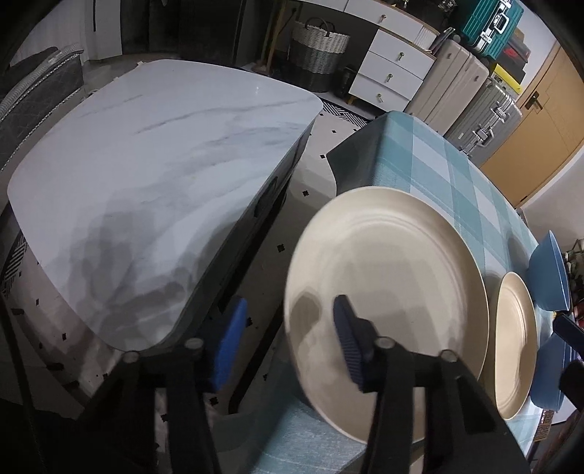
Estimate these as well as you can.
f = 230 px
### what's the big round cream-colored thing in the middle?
a plate

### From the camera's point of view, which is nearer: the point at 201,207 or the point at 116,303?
point at 116,303

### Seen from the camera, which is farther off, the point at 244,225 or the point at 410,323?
point at 244,225

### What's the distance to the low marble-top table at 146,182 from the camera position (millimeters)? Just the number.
240

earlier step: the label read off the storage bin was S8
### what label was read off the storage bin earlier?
the label on the storage bin was S8.

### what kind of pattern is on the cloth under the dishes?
blue and white checks

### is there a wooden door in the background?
yes, there is

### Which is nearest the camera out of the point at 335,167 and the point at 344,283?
point at 344,283

